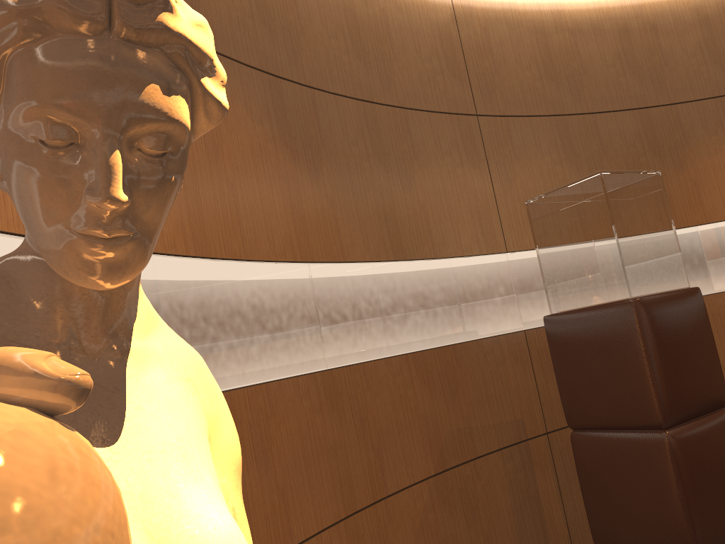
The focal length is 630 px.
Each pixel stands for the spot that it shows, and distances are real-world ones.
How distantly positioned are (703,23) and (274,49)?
2.87 metres

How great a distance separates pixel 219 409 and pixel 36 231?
10.3 inches

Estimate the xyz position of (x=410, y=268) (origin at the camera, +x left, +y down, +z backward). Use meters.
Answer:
(-0.22, -0.01, -2.81)

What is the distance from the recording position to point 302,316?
2255mm

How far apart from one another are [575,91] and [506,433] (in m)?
2.01

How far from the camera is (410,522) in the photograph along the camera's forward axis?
2452 mm

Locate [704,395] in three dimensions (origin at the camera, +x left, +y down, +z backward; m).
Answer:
(-1.30, 0.47, -2.39)

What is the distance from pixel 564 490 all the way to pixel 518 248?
1.22 m

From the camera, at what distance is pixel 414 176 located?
116 inches

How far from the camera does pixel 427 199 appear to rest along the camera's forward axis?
2982 millimetres

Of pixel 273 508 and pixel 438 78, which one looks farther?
pixel 438 78

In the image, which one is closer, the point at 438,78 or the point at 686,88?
the point at 438,78

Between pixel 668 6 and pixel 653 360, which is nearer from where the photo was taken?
pixel 653 360

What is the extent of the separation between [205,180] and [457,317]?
4.69 ft

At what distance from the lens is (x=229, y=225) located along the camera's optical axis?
2.04m

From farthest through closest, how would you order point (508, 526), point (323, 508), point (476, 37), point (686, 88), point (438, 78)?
point (686, 88) → point (476, 37) → point (438, 78) → point (508, 526) → point (323, 508)

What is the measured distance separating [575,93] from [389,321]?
194 centimetres

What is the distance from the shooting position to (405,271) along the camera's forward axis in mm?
2781

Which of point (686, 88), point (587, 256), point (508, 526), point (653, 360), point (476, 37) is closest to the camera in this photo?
point (653, 360)

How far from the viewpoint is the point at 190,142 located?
516 mm

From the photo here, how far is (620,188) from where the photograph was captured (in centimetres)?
246

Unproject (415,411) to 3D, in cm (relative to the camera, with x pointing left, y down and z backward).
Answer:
(-22, 58, -262)

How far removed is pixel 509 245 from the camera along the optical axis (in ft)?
10.6
